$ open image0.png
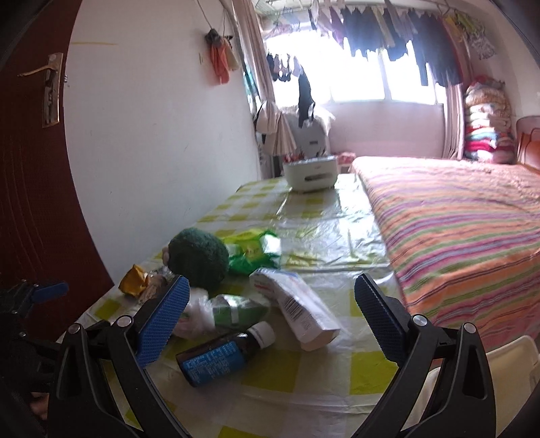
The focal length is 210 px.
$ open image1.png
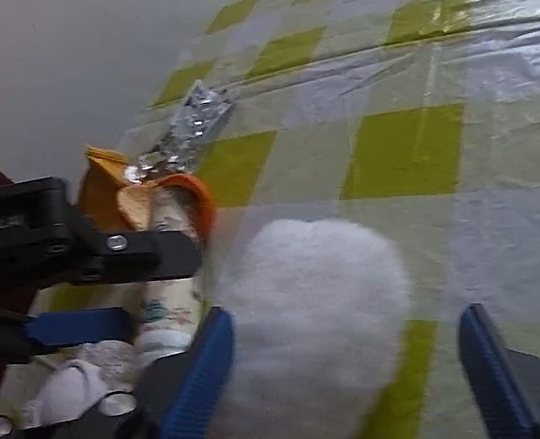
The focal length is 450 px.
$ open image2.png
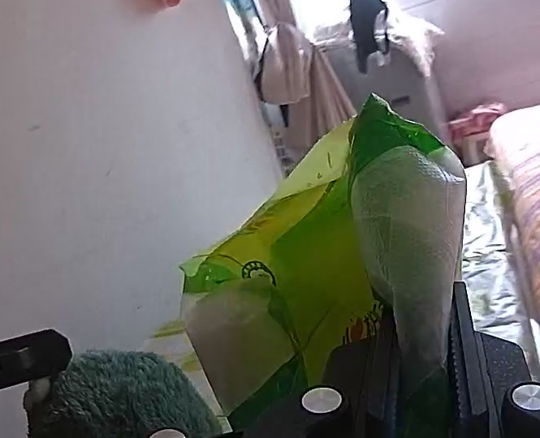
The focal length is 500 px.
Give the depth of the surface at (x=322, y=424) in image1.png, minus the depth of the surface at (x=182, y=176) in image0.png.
-740 mm
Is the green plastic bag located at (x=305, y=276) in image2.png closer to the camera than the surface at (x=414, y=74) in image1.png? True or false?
true
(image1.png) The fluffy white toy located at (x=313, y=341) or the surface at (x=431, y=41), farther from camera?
the surface at (x=431, y=41)
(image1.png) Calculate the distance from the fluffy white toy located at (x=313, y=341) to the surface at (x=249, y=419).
30 mm
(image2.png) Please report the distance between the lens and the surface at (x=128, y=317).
1003 mm
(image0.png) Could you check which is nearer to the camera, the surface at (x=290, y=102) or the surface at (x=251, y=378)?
the surface at (x=251, y=378)
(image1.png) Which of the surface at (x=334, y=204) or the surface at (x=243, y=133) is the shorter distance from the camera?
the surface at (x=334, y=204)
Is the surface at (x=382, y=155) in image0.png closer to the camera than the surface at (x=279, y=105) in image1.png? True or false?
false
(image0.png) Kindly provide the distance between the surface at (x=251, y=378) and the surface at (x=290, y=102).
2235 mm
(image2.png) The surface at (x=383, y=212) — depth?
109 mm
